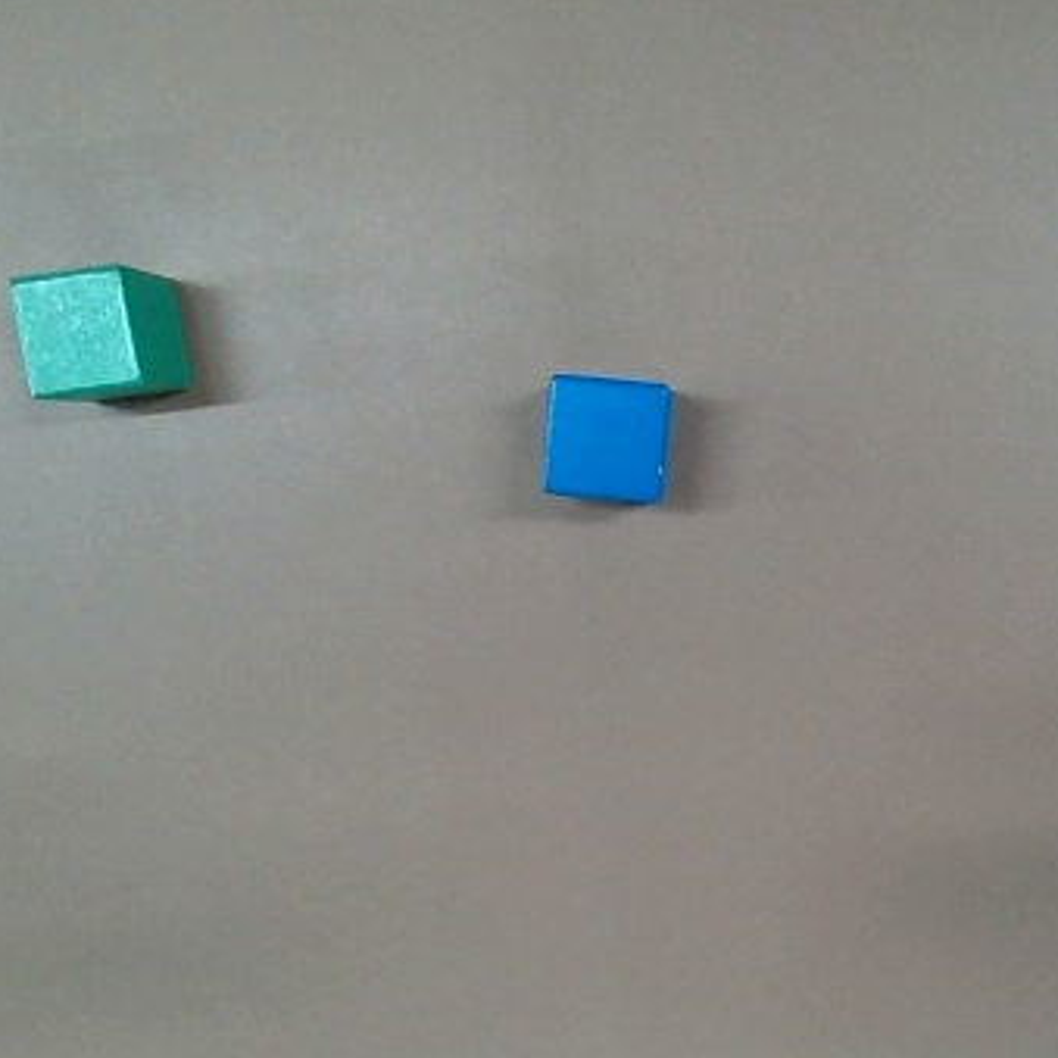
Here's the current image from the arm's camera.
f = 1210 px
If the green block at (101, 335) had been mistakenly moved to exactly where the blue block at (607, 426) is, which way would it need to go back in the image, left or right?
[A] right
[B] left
B
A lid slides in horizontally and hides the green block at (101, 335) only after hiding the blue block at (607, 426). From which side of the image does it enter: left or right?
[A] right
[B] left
A
